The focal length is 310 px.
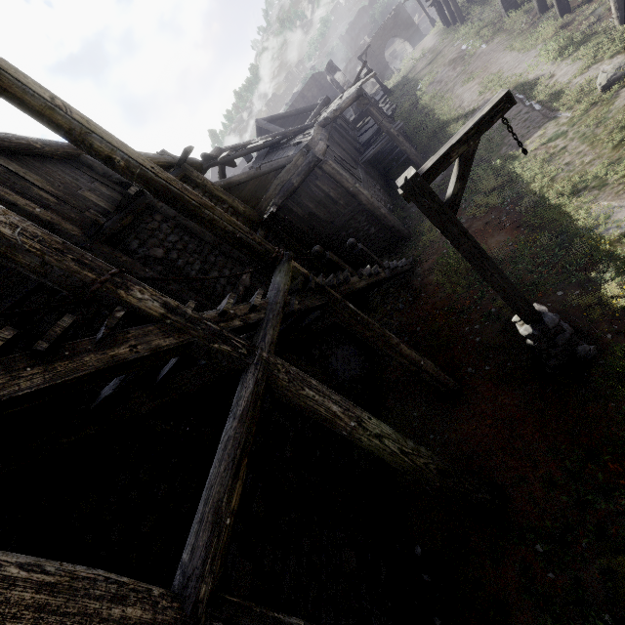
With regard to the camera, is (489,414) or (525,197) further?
(525,197)

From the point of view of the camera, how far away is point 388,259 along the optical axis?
13.1 meters

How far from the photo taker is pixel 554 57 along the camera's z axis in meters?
11.9

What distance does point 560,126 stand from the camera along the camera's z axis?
32.1 ft

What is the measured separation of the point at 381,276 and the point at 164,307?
6.17m

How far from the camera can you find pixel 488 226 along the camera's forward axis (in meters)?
9.87

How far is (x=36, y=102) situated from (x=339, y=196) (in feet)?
32.7

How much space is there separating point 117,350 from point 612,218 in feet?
30.9

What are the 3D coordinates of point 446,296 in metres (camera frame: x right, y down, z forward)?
(4.07, -0.49, 9.48)

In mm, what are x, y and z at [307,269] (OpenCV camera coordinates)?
(-186, -1503, 10805)

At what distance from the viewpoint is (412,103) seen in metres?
24.2

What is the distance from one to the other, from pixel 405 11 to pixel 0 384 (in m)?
60.9

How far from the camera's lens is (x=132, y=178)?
443cm

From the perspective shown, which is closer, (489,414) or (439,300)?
(489,414)

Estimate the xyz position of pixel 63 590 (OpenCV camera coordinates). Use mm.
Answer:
(-1334, 1491, 1677)

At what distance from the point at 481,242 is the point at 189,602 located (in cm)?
1058

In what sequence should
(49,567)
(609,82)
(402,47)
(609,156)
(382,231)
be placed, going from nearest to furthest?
(49,567)
(609,156)
(609,82)
(382,231)
(402,47)

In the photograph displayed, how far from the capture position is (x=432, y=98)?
20734mm

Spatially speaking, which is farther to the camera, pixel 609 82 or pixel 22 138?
pixel 609 82

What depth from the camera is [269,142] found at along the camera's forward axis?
41.1 feet

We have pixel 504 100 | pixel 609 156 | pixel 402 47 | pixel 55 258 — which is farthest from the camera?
pixel 402 47

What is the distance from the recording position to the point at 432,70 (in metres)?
24.4

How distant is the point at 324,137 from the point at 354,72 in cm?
7484
